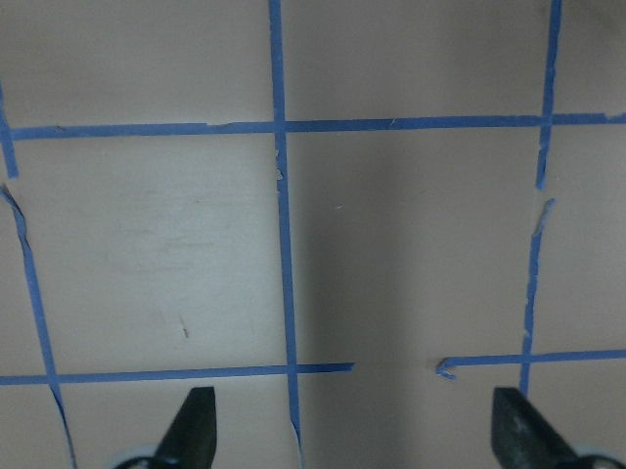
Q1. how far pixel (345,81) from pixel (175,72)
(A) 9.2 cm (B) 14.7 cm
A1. B

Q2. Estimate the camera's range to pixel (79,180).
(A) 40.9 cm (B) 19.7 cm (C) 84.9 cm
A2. A

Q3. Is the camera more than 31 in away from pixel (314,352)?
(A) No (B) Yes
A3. A

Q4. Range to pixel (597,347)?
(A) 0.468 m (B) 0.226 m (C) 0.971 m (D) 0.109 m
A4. A

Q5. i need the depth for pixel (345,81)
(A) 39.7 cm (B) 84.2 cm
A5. A

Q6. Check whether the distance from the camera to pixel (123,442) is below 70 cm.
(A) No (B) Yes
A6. B

